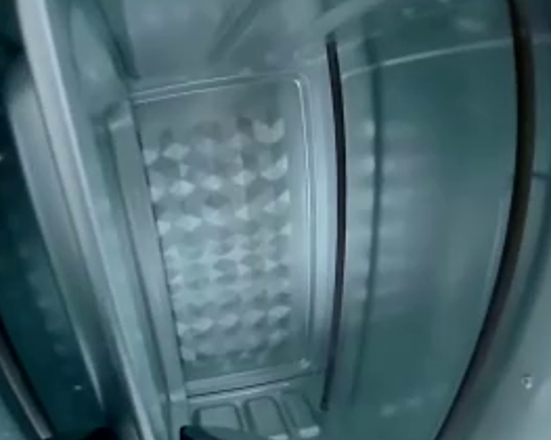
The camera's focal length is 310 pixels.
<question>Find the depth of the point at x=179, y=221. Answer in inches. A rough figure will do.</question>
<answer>10 inches</answer>
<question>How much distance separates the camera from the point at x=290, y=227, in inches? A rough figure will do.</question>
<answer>11 inches</answer>
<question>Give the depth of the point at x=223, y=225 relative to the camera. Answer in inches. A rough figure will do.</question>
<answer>11 inches</answer>
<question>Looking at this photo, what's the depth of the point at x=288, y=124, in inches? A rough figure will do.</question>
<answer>10 inches</answer>
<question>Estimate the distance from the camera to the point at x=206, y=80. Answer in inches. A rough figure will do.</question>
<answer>9 inches</answer>
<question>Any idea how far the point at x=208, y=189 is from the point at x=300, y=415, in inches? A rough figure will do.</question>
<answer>9 inches</answer>
